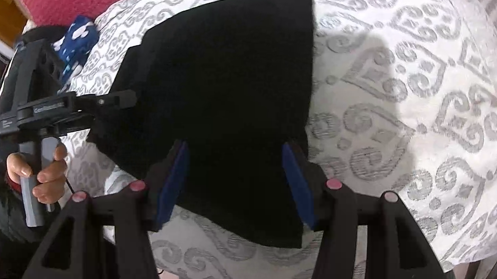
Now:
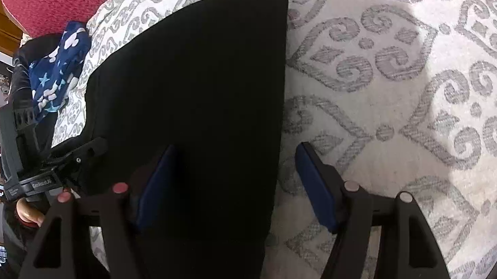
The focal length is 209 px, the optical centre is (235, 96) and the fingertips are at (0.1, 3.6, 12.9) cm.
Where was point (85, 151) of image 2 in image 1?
[110, 97]
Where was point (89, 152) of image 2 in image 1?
[115, 98]
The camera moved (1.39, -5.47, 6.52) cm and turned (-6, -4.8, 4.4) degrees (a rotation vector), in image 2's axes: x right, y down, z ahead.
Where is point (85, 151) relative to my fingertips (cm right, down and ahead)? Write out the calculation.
Same point in image 1: (110, 97)
Lens distortion: too large to triangulate
Depth by eye ≈ 16.1 cm
Right of the camera ≈ -14.8 cm
Down from the camera ≈ 5.5 cm
Offset = (right, down, depth) - fingertips = (-14.8, 5.5, 16.1) - (0.1, 3.6, 12.9) = (-14.9, 1.9, 3.2) cm
Between the fingers? no
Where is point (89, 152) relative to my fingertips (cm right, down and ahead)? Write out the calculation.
Same point in image 1: (115, 98)
Lens distortion: too large to triangulate
Depth by eye ≈ 16.3 cm
Right of the camera ≈ -14.4 cm
Down from the camera ≈ 5.5 cm
Offset = (right, down, depth) - fingertips = (-14.4, 5.5, 16.3) - (0.1, 3.6, 12.9) = (-14.5, 1.9, 3.4) cm
Between the fingers? no
